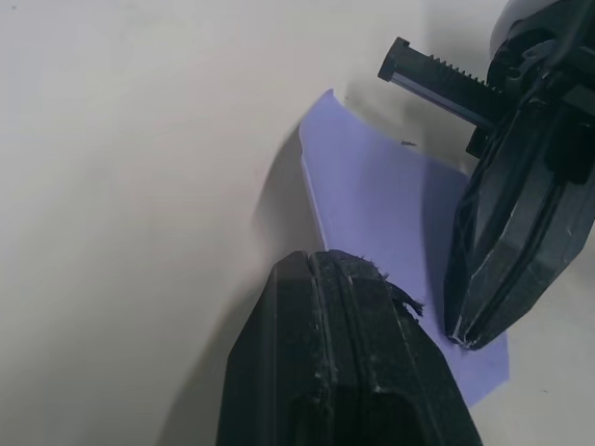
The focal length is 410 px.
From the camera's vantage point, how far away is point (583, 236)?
101mm

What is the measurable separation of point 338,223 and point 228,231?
0.030 m

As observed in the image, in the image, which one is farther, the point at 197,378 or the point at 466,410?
the point at 197,378

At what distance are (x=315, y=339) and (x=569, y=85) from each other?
9.5 cm

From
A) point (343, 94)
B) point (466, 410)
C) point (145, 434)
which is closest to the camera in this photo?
point (466, 410)

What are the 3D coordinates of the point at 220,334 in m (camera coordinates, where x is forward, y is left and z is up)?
(0.094, 0.018, -0.026)

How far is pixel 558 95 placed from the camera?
10.7cm

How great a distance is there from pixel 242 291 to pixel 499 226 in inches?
2.56

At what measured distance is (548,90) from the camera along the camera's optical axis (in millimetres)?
108

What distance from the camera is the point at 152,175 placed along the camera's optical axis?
0.369 feet

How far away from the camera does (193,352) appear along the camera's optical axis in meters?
0.090

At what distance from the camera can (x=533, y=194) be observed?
10.2cm

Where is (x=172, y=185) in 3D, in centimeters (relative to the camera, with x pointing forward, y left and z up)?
(11.2, 3.5, 1.0)

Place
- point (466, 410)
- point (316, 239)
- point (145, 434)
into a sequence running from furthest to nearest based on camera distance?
point (316, 239) > point (145, 434) > point (466, 410)

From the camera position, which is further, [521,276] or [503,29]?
[503,29]

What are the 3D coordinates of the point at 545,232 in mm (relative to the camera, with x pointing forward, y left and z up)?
(99, -60, -2)

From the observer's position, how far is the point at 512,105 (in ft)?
0.415

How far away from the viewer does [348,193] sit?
11.7cm

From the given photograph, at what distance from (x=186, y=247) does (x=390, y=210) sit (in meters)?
0.058

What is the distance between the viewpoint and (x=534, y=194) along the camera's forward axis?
0.334 feet

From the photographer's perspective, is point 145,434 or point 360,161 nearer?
point 145,434

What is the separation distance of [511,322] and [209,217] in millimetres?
81

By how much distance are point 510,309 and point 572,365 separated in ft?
0.119
